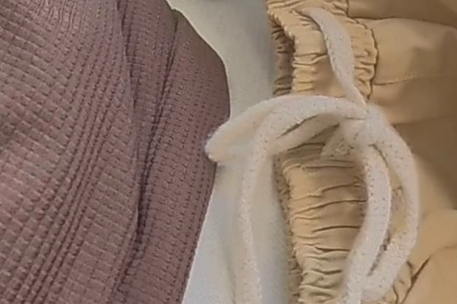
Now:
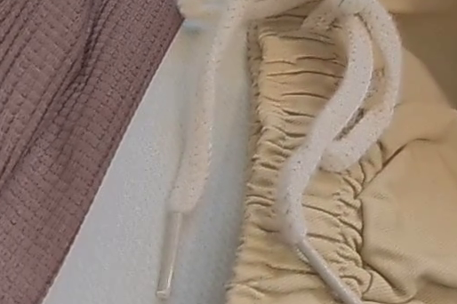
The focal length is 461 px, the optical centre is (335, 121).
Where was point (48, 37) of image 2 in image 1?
[107, 220]
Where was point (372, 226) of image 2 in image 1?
out of view
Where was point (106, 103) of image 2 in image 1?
[164, 267]
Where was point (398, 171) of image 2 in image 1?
[426, 285]
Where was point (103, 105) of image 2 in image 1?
[162, 270]
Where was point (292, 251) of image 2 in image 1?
out of view
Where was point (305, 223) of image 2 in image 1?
out of view
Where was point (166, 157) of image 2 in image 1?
out of view
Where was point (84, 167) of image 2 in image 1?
out of view
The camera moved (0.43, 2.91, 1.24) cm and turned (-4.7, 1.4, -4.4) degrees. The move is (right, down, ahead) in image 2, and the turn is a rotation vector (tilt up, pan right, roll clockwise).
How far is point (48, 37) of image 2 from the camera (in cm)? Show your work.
Match in image 1: (107, 220)
Lens distortion: too large to triangulate
Depth ≈ 9.0 cm
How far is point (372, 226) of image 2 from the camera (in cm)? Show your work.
Match in image 1: out of view, so can't triangulate
Depth ≈ 11.0 cm
